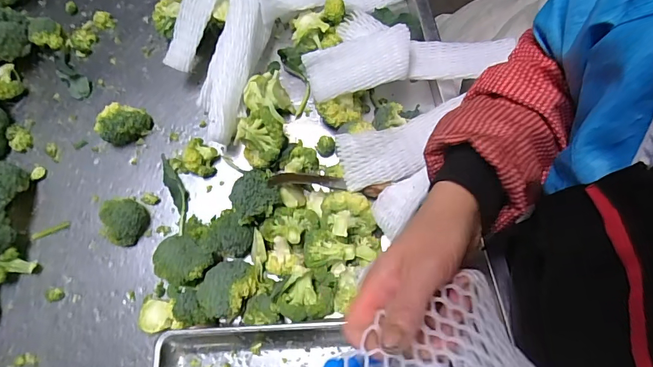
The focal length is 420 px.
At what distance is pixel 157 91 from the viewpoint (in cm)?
64.4

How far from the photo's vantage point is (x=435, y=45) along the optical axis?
565 millimetres

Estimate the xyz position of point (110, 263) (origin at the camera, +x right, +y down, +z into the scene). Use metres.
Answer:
(-0.282, 0.104, 0.575)

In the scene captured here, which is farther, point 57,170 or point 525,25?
point 57,170

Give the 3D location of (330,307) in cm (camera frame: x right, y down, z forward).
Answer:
(0.6, 14.2, 48.9)

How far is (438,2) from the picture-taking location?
1491 millimetres

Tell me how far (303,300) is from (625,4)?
41.2cm

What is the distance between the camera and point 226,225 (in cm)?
52.0

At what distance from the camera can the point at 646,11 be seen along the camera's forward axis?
0.689ft

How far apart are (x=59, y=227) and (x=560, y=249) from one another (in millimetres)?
631

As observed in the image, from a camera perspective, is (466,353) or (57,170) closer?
(466,353)

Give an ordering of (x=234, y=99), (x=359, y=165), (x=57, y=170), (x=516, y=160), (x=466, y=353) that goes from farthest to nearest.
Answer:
(x=57, y=170) → (x=234, y=99) → (x=359, y=165) → (x=516, y=160) → (x=466, y=353)

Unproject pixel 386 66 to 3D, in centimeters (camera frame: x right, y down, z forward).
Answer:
(7.8, -15.1, 52.5)

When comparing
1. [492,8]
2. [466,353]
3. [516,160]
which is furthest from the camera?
[492,8]

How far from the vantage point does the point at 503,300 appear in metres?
0.481

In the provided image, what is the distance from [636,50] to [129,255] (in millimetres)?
583

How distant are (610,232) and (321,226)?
34.4cm

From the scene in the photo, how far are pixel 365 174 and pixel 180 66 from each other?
0.302 metres

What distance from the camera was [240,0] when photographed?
0.576m

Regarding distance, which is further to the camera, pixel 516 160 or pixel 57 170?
pixel 57 170

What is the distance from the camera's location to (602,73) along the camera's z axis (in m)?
0.246

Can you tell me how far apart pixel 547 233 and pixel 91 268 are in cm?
56.5

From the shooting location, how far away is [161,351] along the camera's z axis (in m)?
0.418
